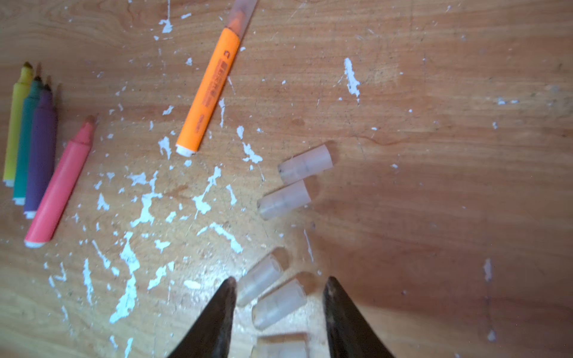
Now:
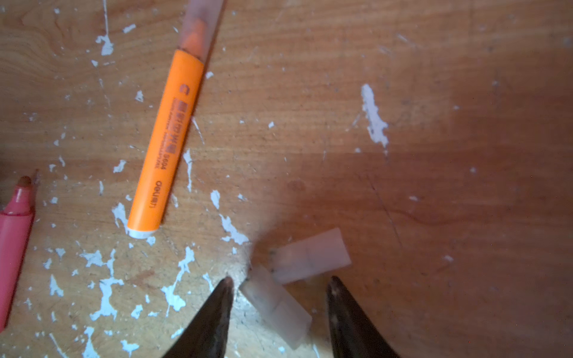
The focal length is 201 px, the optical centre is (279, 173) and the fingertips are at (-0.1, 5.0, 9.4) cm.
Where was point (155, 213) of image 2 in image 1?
[197, 137]
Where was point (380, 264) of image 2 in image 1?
[351, 172]
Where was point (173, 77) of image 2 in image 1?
[220, 45]
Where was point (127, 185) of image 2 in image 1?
[172, 124]
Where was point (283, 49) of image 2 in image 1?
[294, 34]
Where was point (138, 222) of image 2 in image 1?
[185, 141]
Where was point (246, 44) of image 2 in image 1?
[270, 30]
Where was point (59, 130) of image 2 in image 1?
[121, 84]
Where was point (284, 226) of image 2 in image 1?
[288, 149]
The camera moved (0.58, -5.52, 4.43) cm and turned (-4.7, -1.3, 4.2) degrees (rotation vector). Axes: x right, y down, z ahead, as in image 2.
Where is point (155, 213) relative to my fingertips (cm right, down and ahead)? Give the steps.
Same point in image 1: (197, 137)
Lens distortion: small
Without the rotation = (197, 137) rotated by (4.7, 1.3, -4.2) degrees = (198, 126)
Parallax in y = 126 − 213 = -87 px
Pixels from centre = 126 − 173 = -47 px
Depth = (focal length × move down − pixels from centre × move ahead) / parallax = (201 × (-5.52) − (-47) × 4.43) / (-87) = (-1109.52 − (-208.21)) / (-87) = -901.31 / (-87) = 10.4 cm
Right of the camera ≈ -6.4 cm
Down from the camera ≈ 1.9 cm
From the fingertips = (right, down, depth) − fingertips = (-6.4, 1.9, 10.4) − (-0.1, 5.0, 9.4) = (-6.3, -3.1, 1.0) cm
Between the fingers? no
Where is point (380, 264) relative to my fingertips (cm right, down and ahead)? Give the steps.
Same point in image 1: (351, 172)
Lens distortion: small
Without the rotation = (351, 172) rotated by (4.7, 1.3, -4.2) degrees = (356, 150)
Parallax in y = 150 − 264 = -114 px
Pixels from centre = 150 − 173 = -23 px
Depth = (focal length × move down − pixels from centre × move ahead) / parallax = (201 × (-5.52) − (-23) × 4.43) / (-114) = (-1109.52 − (-101.89)) / (-114) = -1007.63 / (-114) = 8.8 cm
Right of the camera ≈ 4.5 cm
Down from the camera ≈ 3.8 cm
From the fingertips = (right, down, depth) − fingertips = (4.5, 3.8, 8.8) − (-0.1, 5.0, 9.4) = (4.6, -1.2, -0.6) cm
Between the fingers? maybe
